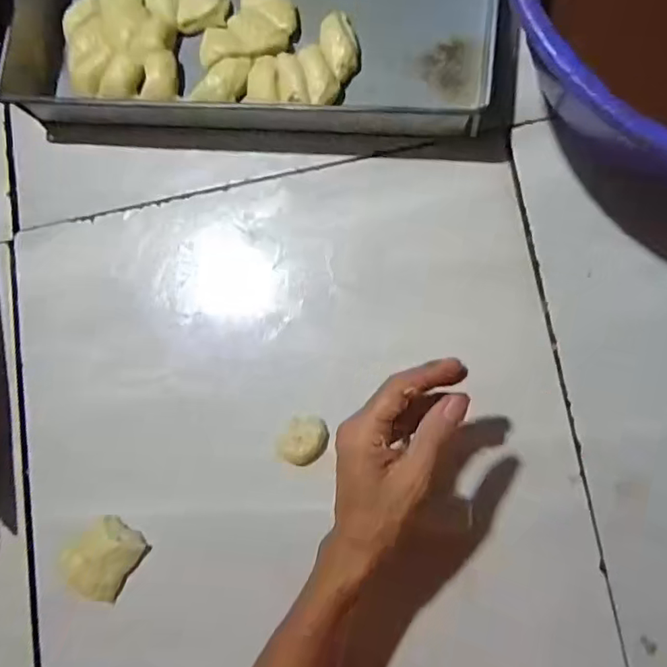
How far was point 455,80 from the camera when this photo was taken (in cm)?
51.7

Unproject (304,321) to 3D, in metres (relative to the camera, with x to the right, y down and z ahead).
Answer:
(-0.028, -0.012, 0.505)

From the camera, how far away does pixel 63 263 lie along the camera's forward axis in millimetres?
538

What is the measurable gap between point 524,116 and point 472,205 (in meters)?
0.104

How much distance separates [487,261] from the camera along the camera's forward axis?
480 millimetres

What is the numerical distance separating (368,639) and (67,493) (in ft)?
0.990

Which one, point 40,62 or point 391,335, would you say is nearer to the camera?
point 391,335

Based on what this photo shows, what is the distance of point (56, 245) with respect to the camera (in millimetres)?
543

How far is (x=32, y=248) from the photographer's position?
0.548m

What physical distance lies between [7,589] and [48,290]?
0.286 m

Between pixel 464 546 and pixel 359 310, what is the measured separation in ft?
0.729

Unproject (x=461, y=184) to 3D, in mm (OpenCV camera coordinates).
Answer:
(116, -136, 488)

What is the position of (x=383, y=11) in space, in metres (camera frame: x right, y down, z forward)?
(0.062, -0.402, 0.670)

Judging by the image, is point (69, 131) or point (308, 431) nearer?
point (308, 431)

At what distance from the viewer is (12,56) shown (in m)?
0.535

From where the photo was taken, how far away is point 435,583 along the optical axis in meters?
0.455

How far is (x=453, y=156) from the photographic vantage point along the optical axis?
501 millimetres

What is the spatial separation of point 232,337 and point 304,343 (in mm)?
70

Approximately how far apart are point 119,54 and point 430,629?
617 mm

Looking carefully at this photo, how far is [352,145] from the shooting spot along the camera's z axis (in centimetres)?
51.5

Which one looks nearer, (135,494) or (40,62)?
(135,494)
